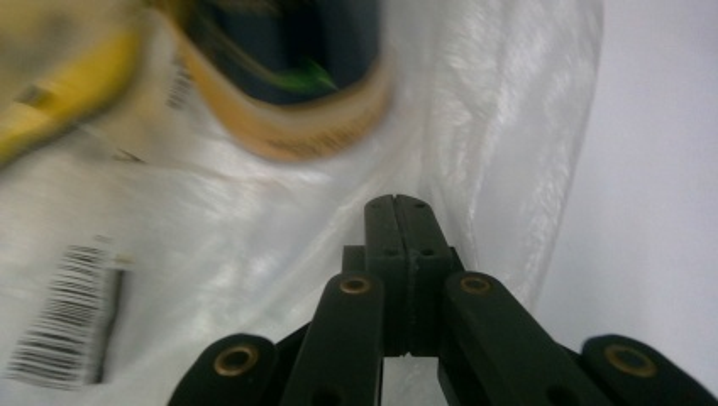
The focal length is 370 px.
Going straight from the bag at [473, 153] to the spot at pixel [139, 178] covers 5.4 in.
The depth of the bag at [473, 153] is 6.0 in.
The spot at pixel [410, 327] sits 3.2 in from the camera.
